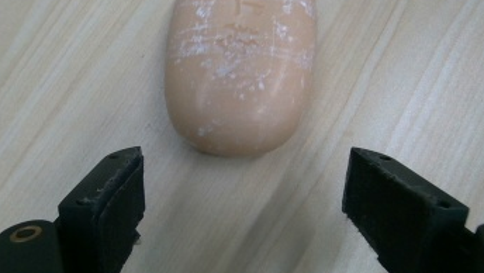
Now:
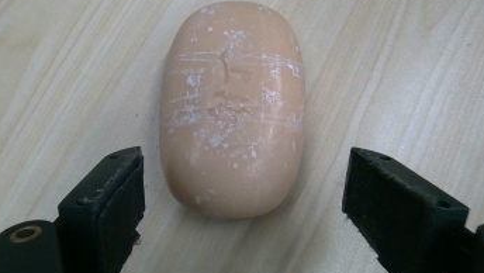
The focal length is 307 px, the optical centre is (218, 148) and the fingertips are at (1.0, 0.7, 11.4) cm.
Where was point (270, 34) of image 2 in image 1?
out of view
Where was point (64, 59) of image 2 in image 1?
out of view
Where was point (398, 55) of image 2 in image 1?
[414, 10]
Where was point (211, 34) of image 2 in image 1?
out of view
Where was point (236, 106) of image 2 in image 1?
[246, 38]
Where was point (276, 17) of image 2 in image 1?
out of view
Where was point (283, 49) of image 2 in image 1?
out of view
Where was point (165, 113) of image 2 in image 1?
[172, 45]
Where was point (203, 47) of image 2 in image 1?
out of view
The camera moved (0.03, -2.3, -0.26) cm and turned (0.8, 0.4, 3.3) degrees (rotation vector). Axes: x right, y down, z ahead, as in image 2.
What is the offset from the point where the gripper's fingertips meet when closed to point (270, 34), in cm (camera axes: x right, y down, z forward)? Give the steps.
Match in image 1: out of view, so can't triangulate
Estimated depth ≈ 12.1 cm
Right of the camera = (x - centre x) · depth / focal length = (270 - 218) · 12.1 / 307 = 2.0 cm
Down from the camera = (y - centre y) · depth / focal length = (34 - 148) · 12.1 / 307 = -4.5 cm
Offset = (right, down, depth) - fingertips = (2.0, -4.5, 12.1) - (1.0, 0.7, 11.4) = (1.0, -5.2, 0.7) cm
Is that point where the fingertips would close? no
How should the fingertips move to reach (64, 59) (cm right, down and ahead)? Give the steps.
Match in image 1: out of view, so can't triangulate
Estimated depth ≈ 14.9 cm
Right of the camera = (x - centre x) · depth / focal length = (64 - 218) · 14.9 / 307 = -7.5 cm
Down from the camera = (y - centre y) · depth / focal length = (59 - 148) · 14.9 / 307 = -4.3 cm
Offset = (right, down, depth) - fingertips = (-7.5, -4.3, 14.9) - (1.0, 0.7, 11.4) = (-8.5, -5.0, 3.5) cm
Is that point where the fingertips would close? no
